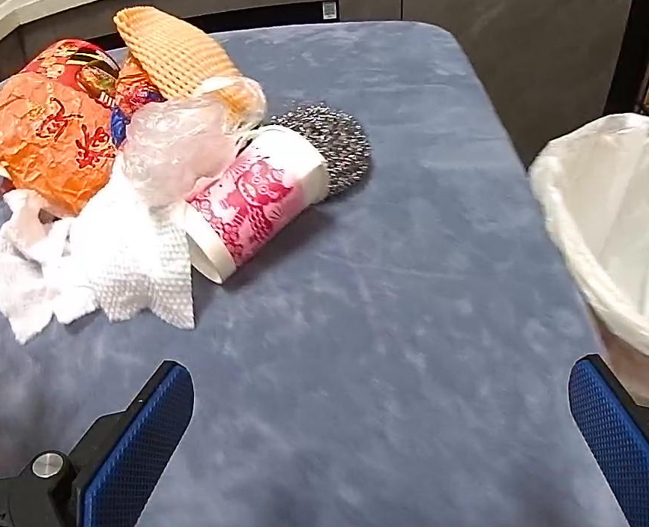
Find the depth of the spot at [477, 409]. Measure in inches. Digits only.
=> 8.3
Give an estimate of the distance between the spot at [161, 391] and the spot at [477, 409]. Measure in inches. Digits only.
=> 6.4
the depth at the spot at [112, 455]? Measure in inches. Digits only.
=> 3.1
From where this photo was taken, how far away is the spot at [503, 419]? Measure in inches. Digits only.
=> 8.1
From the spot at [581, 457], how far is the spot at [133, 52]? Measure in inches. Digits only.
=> 15.0
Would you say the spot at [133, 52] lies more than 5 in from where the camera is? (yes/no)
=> Yes.
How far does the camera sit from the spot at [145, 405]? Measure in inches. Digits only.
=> 3.7
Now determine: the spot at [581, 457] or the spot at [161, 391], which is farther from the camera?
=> spot at [581, 457]
